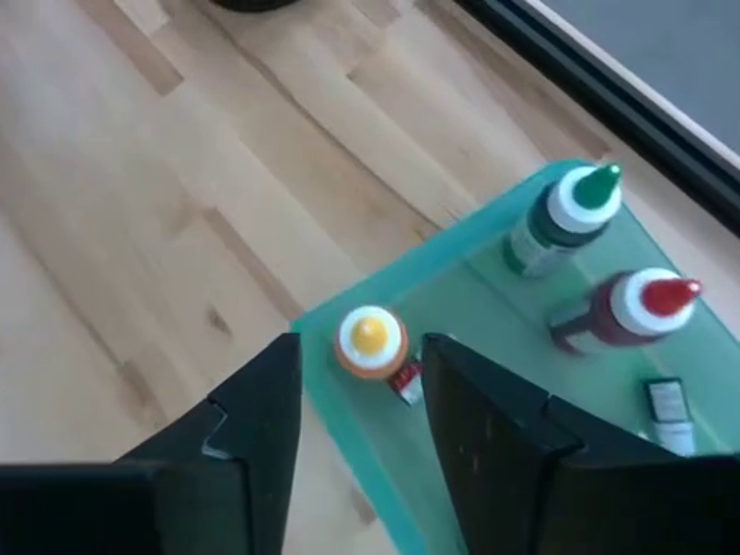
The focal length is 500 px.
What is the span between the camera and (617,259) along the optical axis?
324mm

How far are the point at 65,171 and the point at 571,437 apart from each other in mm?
394

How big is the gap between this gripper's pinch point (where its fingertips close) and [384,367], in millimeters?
118

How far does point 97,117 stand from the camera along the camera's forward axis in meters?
0.362

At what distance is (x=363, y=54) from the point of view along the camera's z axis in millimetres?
365

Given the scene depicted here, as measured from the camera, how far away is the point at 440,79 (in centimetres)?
35.8

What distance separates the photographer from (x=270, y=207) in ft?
1.115

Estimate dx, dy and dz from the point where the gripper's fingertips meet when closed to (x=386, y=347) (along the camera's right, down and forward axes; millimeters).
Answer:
(6, 12, 107)

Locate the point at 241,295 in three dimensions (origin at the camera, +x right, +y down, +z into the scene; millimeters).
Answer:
(-86, 12, 326)

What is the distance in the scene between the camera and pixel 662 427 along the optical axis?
0.943ft

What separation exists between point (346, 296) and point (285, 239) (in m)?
0.058

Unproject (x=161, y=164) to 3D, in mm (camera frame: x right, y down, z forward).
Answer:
(-152, -82, 350)

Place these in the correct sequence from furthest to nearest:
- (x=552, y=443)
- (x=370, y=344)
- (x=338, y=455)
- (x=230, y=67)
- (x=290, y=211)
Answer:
(x=230, y=67) > (x=290, y=211) > (x=338, y=455) > (x=370, y=344) > (x=552, y=443)

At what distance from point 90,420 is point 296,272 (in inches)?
6.54

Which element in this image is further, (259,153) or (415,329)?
(259,153)

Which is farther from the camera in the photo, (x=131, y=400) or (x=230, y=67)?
(x=230, y=67)

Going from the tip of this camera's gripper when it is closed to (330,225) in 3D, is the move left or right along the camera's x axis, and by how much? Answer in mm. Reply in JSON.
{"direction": "left", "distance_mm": 27}

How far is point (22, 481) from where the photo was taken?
0.108 feet

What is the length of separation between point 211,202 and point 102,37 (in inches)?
6.97

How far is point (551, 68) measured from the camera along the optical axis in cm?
35.0

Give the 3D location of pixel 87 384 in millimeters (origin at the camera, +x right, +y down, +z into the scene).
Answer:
(-188, 71, 315)

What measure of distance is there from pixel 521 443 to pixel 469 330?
9.80 inches

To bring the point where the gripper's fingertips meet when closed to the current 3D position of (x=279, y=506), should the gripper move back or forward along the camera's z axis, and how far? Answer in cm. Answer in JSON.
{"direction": "back", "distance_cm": 3.0}

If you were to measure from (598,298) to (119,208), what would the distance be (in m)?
0.309

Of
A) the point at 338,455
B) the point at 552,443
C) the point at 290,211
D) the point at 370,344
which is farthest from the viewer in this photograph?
the point at 290,211

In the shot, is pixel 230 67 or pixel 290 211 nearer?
pixel 290 211

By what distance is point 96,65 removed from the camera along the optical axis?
0.372 meters
